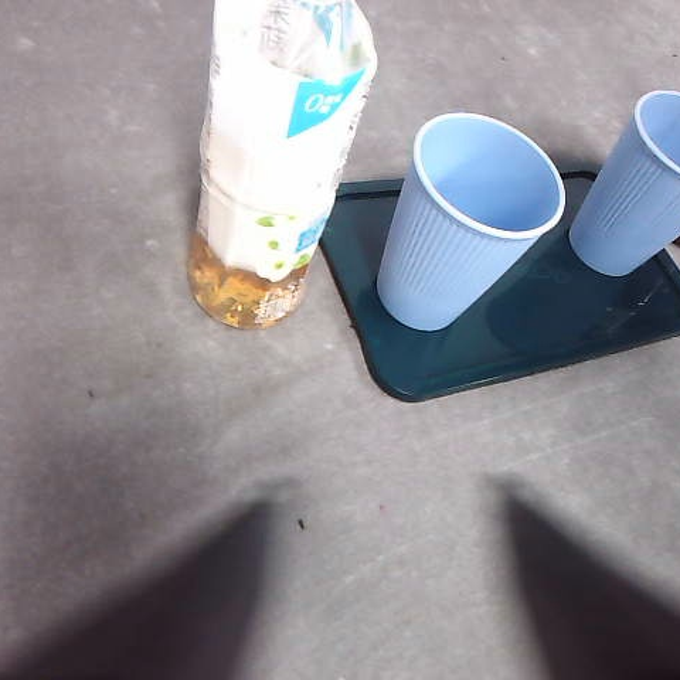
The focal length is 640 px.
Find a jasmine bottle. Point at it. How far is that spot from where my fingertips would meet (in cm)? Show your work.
Where the fingertips would meet: at (395, 495), depth ≈ 12.3 cm
Jasmine bottle: at (275, 156), depth ≈ 25.7 cm
Forward = object depth - fingertip depth = 25.7 - 12.3 = 13.4 cm
Right of the fingertips ≈ -4.7 cm
Down from the fingertips ≈ -10.3 cm
Distance = √(forward² + right² + down²) = √(13.4² + (-4.7)² + (-10.3)²) = 17.5 cm
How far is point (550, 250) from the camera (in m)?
0.469
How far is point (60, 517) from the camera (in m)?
0.290
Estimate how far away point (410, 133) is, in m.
0.495
